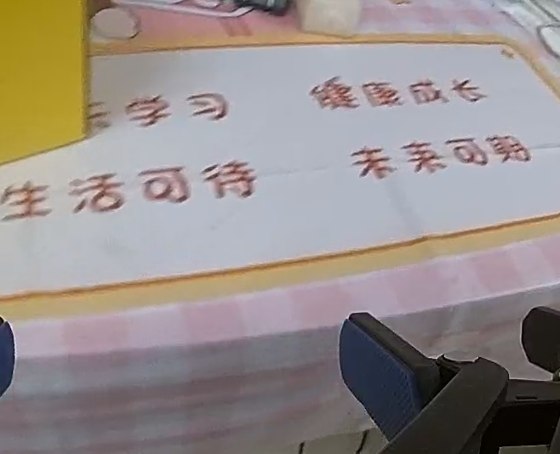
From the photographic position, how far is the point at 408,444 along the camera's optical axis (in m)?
0.078

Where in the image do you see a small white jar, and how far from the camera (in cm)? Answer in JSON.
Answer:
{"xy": [328, 2], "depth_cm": 46.5}

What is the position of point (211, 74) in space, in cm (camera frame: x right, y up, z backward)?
(-4.5, 10.3, -41.8)

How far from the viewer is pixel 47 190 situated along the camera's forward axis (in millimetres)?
321

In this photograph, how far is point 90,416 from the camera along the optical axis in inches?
11.29

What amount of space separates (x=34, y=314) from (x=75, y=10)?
0.148 m

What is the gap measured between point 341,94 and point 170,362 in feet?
0.759

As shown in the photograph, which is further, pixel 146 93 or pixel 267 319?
pixel 146 93

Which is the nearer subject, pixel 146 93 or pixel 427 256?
pixel 427 256

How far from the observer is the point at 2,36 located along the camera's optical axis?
0.881ft

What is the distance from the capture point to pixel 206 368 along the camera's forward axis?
290 mm

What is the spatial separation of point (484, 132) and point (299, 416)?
237mm

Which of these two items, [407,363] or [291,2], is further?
[291,2]

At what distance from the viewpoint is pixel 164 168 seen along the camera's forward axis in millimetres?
349

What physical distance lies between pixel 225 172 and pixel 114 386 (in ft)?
0.450

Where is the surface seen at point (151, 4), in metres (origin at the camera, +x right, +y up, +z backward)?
(-0.099, 0.175, -0.470)

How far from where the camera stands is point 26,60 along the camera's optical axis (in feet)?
0.944

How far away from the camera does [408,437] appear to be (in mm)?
80
